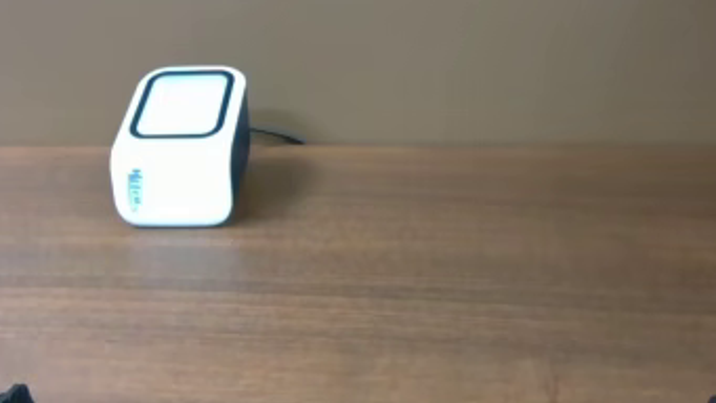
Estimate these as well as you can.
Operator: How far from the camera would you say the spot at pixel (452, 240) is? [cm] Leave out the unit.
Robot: 48.6
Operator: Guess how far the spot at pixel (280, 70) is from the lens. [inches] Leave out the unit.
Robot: 24.2
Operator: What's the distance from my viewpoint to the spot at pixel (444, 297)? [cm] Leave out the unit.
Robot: 42.9
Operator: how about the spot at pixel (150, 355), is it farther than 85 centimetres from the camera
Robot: no
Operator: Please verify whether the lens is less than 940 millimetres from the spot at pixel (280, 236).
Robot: yes
